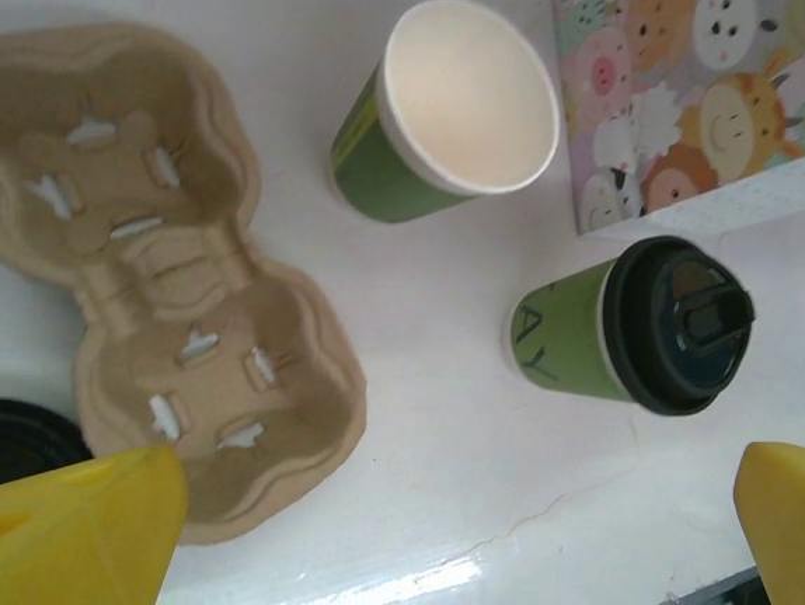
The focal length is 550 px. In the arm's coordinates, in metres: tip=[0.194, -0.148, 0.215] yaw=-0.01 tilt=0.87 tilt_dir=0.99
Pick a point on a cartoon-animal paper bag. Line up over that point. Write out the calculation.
Cartoon-animal paper bag: at (729, 58)
Going straight down, the gripper lands at: (231, 433)
Offset right in the image ~ 0.214 m
Offset up in the image ~ 0.192 m
Image right, in the arm's axes = (cos(yaw), sin(yaw)) = (cos(-0.01), sin(-0.01)) = (1.000, -0.010)
Image up, in the arm's axes = (-sin(yaw), cos(yaw)) = (0.010, 1.000)
Move = offset right * image right + offset up * image up = 0.214 * (1.000, -0.010) + 0.192 * (0.010, 1.000) = (0.216, 0.190) m
Target = tip + move = (0.194, -0.148) + (0.216, 0.190) = (0.410, 0.042) m
Length of the move = sqrt(0.216**2 + 0.190**2) = 0.288 m
Lined up to begin with (within 0.02 m)? 0.288 >= 0.02, so no
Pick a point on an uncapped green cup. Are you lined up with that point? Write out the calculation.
Uncapped green cup: at (449, 115)
Going straight down, the gripper lands at: (231, 433)
Offset right in the image ~ 0.091 m
Offset up in the image ~ 0.167 m
Image right, in the arm's axes = (cos(yaw), sin(yaw)) = (cos(-0.01), sin(-0.01)) = (1.000, -0.010)
Image up, in the arm's axes = (-sin(yaw), cos(yaw)) = (0.010, 1.000)
Move = offset right * image right + offset up * image up = 0.091 * (1.000, -0.010) + 0.167 * (0.010, 1.000) = (0.093, 0.166) m
Target = tip + move = (0.194, -0.148) + (0.093, 0.166) = (0.287, 0.018) m
Length of the move = sqrt(0.093**2 + 0.166**2) = 0.190 m
Lined up (within 0.02 m)? 0.190 >= 0.02, so no
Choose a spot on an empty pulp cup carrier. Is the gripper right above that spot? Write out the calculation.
Empty pulp cup carrier: at (170, 284)
Going straight down, the gripper lands at: (231, 433)
Offset right in the image ~ -0.037 m
Offset up in the image ~ 0.059 m
Image right, in the arm's axes = (cos(yaw), sin(yaw)) = (cos(-0.01), sin(-0.01)) = (1.000, -0.010)
Image up, in the arm's axes = (-sin(yaw), cos(yaw)) = (0.010, 1.000)
Move = offset right * image right + offset up * image up = -0.037 * (1.000, -0.010) + 0.059 * (0.010, 1.000) = (-0.036, 0.059) m
Target = tip + move = (0.194, -0.148) + (-0.036, 0.059) = (0.158, -0.089) m
Length of the move = sqrt((-0.036)**2 + 0.059**2) = 0.069 m
Lined up (within 0.02 m)? 0.069 >= 0.02, so no
